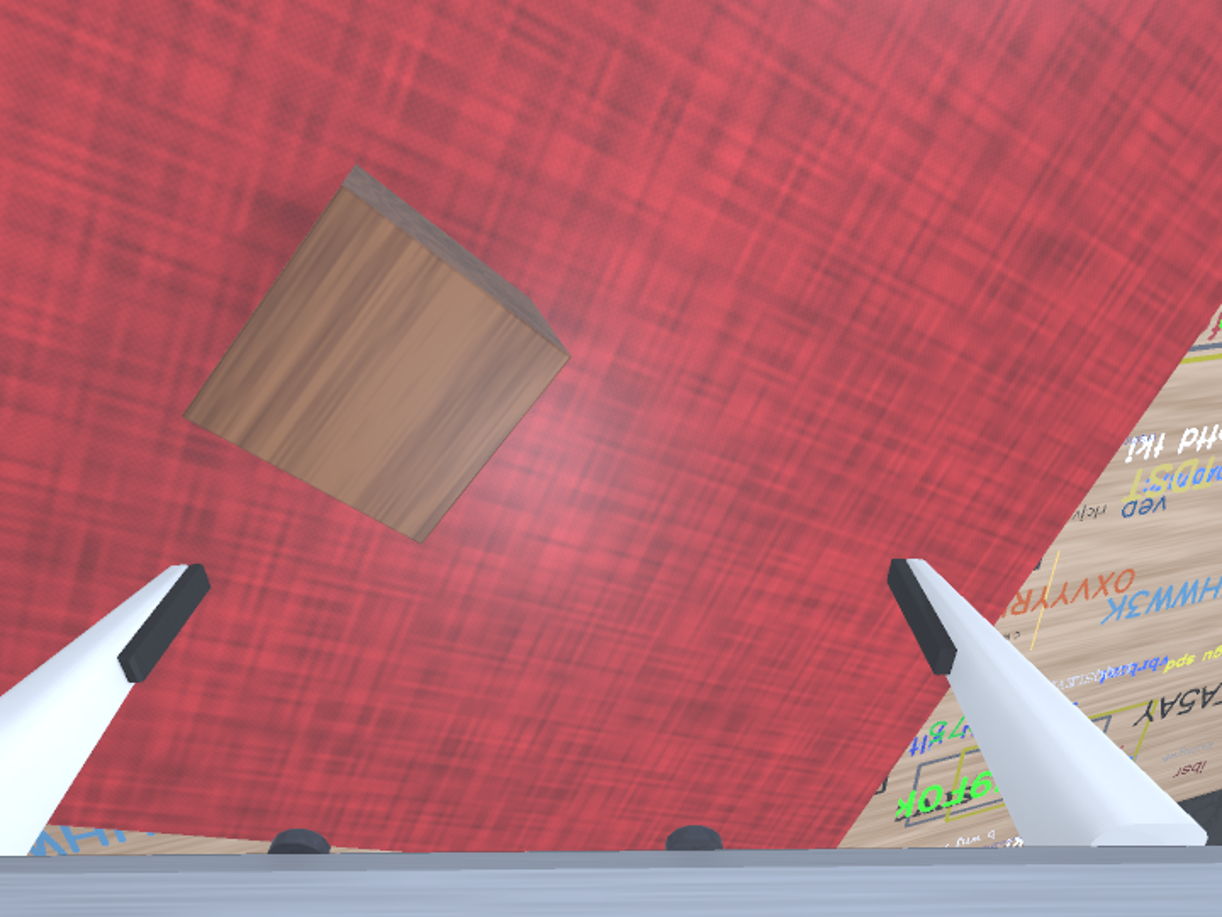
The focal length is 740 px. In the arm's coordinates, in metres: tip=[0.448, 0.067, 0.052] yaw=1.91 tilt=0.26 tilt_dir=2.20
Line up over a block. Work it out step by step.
Block: pixel (382, 362)
Spot straight below the gripper: (486, 383)
Error right in the picture: about -0.023 m
Error up in the picture: about 0.024 m
Picture right, in the arm's axes = (cos(yaw), sin(yaw)) = (cos(1.91), sin(1.91)) = (-0.333, 0.943)
Picture up, in the arm's axes = (-sin(yaw), cos(yaw)) = (-0.943, -0.333)
Move = error right * picture right + error up * picture up = -0.023 * (-0.333, 0.943) + 0.024 * (-0.943, -0.333) = (-0.015, -0.030) m
New position = tip + move = (0.448, 0.067) + (-0.015, -0.030) = (0.433, 0.037) m
Length of the move = sqrt((-0.015)^2 + (-0.030)^2) = 0.034 m
Lined up to begin with (within 0.02 m)? 0.034 >= 0.02, so no
